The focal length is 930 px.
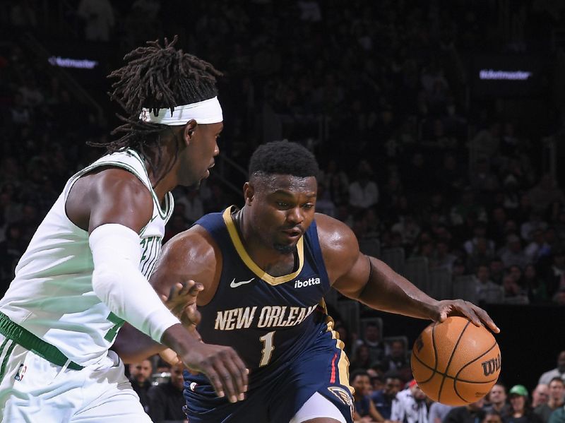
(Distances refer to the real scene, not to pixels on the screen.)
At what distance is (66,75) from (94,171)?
12.4m

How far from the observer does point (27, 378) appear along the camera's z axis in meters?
3.12

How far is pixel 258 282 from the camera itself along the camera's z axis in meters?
4.30

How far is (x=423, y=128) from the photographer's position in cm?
1566

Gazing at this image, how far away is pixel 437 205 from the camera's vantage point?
1388cm

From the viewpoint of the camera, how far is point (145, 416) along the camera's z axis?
10.5 ft

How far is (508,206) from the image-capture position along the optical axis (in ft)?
46.5

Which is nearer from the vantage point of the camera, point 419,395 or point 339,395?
point 339,395

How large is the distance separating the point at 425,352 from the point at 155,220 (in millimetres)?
1976

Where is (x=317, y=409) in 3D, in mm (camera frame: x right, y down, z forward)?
(156, 885, 4172)

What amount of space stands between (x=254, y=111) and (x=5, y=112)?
4.02 meters

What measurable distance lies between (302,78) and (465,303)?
451 inches

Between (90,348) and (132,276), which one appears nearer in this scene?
(132,276)

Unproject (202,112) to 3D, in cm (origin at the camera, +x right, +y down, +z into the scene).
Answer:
(-29, -36, 337)

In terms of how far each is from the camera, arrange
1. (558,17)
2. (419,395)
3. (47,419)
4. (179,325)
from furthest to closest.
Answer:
(558,17)
(419,395)
(47,419)
(179,325)

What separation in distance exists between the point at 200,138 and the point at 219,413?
5.40ft

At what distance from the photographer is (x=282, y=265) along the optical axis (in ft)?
14.3

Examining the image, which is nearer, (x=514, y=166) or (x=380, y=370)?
(x=380, y=370)

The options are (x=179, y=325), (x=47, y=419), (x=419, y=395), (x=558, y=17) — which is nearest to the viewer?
(x=179, y=325)

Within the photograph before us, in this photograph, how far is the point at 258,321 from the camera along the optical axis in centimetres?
432

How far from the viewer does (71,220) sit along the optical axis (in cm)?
300

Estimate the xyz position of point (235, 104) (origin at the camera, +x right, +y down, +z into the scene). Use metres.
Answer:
(-0.77, -1.76, 15.30)

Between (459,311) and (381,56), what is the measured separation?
41.1 feet
